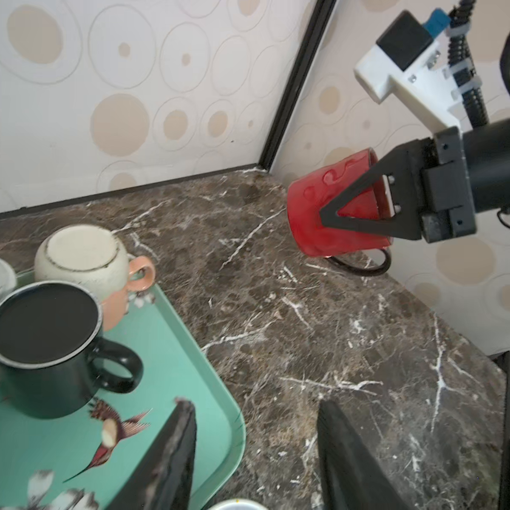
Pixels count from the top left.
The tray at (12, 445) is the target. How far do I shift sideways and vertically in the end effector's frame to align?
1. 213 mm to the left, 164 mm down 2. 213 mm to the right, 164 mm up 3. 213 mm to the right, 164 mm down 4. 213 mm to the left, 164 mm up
1

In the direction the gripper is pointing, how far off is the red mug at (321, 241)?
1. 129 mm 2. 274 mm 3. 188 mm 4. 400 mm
3

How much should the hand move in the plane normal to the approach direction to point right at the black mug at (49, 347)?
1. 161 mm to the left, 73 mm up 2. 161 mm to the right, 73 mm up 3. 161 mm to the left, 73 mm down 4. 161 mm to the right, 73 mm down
3

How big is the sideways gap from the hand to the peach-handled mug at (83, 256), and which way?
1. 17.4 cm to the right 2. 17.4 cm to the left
2

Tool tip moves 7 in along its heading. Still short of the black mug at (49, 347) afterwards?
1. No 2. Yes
1

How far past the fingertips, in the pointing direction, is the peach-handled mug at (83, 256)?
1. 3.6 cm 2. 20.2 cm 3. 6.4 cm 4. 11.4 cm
2

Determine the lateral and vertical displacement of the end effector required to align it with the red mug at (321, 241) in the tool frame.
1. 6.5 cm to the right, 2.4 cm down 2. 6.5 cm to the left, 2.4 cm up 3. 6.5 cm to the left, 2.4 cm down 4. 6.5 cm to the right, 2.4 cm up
1

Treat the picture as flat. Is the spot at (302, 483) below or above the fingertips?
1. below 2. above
1

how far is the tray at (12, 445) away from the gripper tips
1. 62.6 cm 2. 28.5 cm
2

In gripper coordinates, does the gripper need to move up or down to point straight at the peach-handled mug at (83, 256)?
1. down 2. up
1

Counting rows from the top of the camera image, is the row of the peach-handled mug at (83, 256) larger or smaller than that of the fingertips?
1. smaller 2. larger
1

